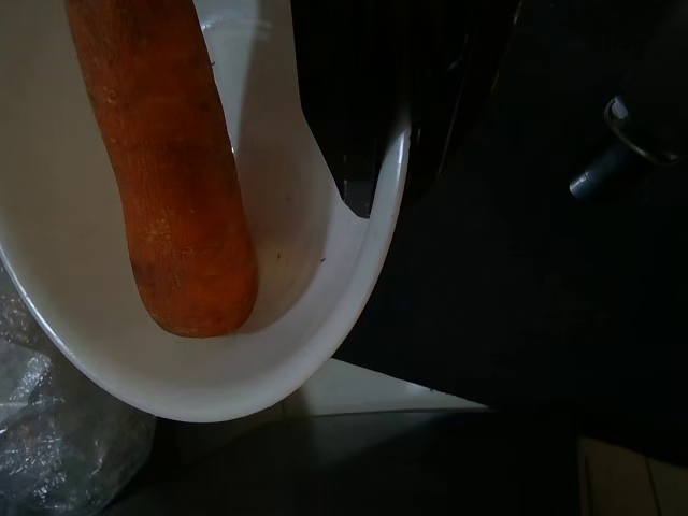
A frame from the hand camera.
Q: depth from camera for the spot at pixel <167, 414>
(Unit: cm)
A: I'd say 10.6 centimetres.
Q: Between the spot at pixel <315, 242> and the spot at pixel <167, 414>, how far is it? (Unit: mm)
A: ~60 millimetres
